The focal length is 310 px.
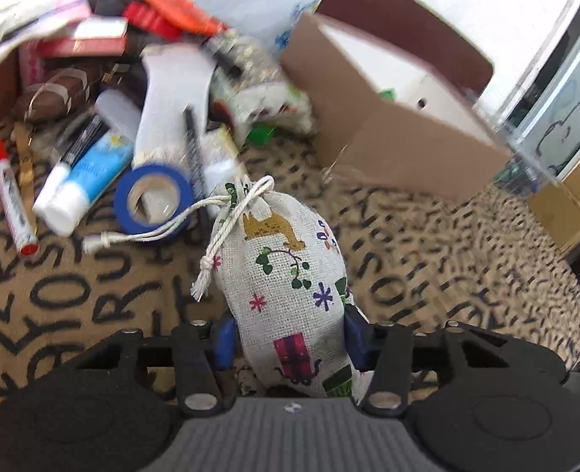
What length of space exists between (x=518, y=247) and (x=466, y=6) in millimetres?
535

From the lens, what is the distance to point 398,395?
0.060 metres

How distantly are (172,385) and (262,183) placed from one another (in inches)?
4.59

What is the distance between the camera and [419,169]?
36.1 centimetres

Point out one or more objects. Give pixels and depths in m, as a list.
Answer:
- blue tape roll [152,198]: 0.212 m
- printed drawstring pouch [293,286]: 0.123 m
- lettered desk [87,295]: 0.160 m

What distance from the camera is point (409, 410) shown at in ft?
0.182

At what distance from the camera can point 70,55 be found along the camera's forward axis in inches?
8.59

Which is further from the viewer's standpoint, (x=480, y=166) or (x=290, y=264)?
(x=480, y=166)

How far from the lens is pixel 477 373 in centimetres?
6.2

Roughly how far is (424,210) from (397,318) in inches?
7.81

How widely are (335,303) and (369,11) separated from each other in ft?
1.764

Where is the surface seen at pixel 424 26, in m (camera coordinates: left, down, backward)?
(-0.264, -0.411, -0.471)

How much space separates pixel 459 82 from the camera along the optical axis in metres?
0.591

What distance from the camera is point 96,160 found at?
0.207 metres

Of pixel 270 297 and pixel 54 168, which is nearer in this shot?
pixel 270 297

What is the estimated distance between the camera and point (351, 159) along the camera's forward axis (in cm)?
32.0

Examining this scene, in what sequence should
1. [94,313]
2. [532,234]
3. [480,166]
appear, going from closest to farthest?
[94,313] < [480,166] < [532,234]

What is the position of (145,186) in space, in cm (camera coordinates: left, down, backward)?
(10.2, -3.5, -20.3)
